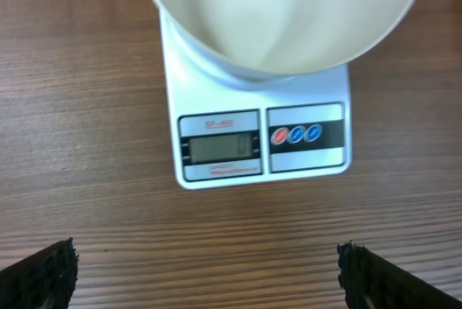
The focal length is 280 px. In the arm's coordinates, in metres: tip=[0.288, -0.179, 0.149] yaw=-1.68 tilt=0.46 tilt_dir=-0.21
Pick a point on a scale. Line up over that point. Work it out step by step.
Scale: pixel (263, 149)
Where the gripper would land: (204, 197)
Error right in the picture ~ 0.049 m
Error up in the picture ~ 0.043 m
Picture right, in the arm's axes = (cos(yaw), sin(yaw)) = (cos(-1.68), sin(-1.68)) = (-0.109, -0.994)
Picture up, in the arm's axes = (-sin(yaw), cos(yaw)) = (0.994, -0.109)
Move = error right * picture right + error up * picture up = 0.049 * (-0.109, -0.994) + 0.043 * (0.994, -0.109) = (0.037, -0.053) m
Target = tip + move = (0.288, -0.179) + (0.037, -0.053) = (0.325, -0.232) m
Length of the move = sqrt(0.037**2 + (-0.053)**2) = 0.065 m
Already lined up (within 0.02 m)? 0.065 >= 0.02, so no
